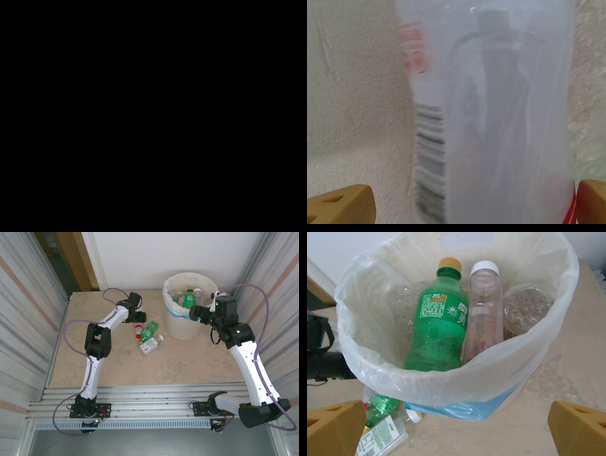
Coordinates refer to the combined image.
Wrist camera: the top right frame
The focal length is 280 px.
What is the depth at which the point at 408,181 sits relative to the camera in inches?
4.91

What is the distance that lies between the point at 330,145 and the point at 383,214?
0.123 feet

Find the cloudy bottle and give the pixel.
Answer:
(492,87)

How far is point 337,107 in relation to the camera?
0.119 metres

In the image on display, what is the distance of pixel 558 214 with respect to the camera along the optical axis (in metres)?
0.077

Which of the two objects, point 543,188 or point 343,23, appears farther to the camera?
point 343,23

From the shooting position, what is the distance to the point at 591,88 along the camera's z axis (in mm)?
127

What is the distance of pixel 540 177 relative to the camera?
74mm

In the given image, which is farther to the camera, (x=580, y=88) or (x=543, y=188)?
(x=580, y=88)

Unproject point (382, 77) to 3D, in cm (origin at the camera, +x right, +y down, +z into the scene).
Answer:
(-3.1, -1.5, 11.9)

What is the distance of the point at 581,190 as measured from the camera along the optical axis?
0.088 meters

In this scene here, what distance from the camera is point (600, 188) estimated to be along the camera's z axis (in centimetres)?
8.1

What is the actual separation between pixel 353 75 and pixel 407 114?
0.028 meters

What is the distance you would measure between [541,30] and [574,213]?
76 millimetres

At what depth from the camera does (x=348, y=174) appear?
122mm

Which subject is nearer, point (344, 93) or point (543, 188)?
point (543, 188)

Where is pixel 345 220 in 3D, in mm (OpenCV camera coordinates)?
(-30, 30, 80)
